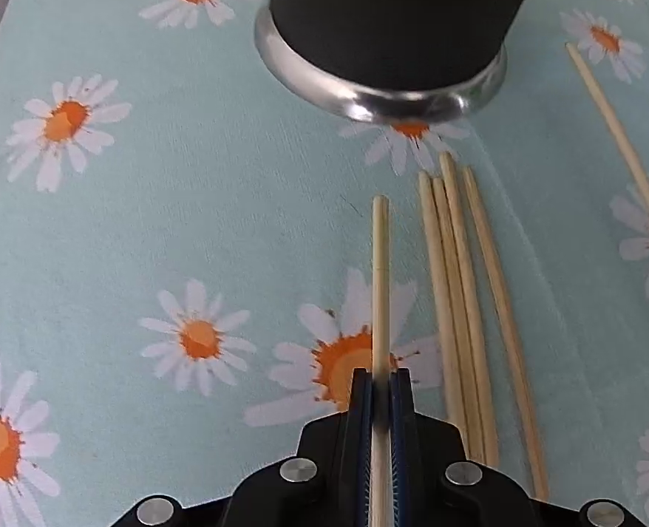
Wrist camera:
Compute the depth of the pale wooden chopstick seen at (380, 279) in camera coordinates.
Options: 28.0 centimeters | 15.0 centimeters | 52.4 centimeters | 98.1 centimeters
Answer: 15.0 centimeters
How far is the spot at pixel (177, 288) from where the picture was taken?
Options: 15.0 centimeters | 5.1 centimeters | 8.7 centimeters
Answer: 15.0 centimeters
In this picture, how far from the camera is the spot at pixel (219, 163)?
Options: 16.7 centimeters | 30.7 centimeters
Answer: 16.7 centimeters
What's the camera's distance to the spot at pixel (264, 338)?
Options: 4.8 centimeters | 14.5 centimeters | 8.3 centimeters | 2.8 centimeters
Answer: 14.5 centimeters
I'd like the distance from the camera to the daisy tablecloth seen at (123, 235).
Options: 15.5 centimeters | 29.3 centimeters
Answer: 15.5 centimeters
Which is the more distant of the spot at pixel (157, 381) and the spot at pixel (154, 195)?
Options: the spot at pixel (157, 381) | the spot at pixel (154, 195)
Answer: the spot at pixel (154, 195)
